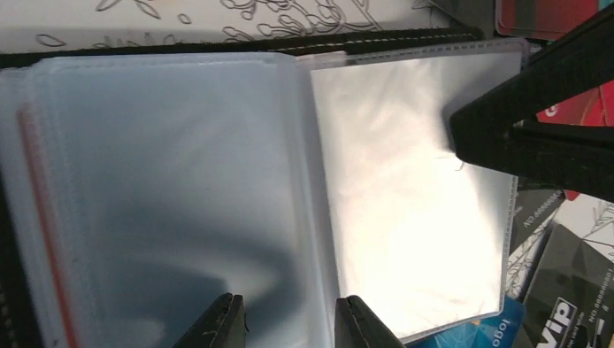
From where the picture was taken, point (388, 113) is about 11.3 cm away.
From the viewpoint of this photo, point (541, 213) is 16.7 cm away.
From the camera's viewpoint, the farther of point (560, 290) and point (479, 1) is point (560, 290).
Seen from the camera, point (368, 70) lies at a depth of 11.0 cm.
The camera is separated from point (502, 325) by 15.8 cm.
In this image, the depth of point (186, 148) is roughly 8.9 cm.
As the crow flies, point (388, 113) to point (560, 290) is 12.7 cm.
